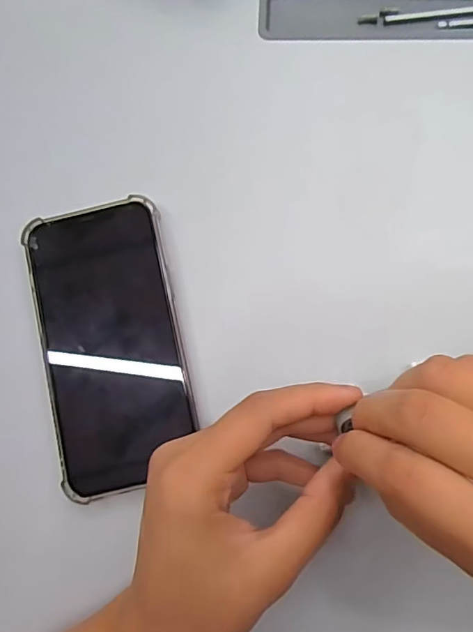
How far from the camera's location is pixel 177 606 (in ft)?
0.64

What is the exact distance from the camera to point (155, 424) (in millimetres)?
275

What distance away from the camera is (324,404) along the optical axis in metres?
0.21

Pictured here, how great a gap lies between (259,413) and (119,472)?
0.374 ft

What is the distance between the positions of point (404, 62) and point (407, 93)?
0.73 inches

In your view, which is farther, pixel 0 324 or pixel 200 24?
pixel 0 324

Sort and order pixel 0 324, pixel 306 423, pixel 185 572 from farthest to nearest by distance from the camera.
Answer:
pixel 0 324, pixel 306 423, pixel 185 572

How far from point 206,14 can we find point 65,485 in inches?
11.66

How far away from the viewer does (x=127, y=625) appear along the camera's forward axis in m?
0.21

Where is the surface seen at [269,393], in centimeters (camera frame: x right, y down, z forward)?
(1.3, 3.2, 20.8)

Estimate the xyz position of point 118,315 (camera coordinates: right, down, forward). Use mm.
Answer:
(-67, -1, 282)

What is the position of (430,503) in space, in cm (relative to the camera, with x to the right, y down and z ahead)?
(5.9, 5.7, 15.5)

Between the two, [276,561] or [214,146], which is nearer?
[276,561]

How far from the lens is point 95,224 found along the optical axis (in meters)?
0.29

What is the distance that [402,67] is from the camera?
30.4 cm

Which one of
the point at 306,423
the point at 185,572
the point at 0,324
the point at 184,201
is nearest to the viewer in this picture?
the point at 185,572

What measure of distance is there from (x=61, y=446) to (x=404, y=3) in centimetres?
33.9

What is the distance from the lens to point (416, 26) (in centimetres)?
30.4

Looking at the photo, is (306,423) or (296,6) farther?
(296,6)

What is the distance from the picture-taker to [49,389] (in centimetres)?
28.2

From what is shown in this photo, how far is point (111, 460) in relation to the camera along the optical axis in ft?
0.91

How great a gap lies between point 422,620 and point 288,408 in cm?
17.1

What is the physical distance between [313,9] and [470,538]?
1.011 feet
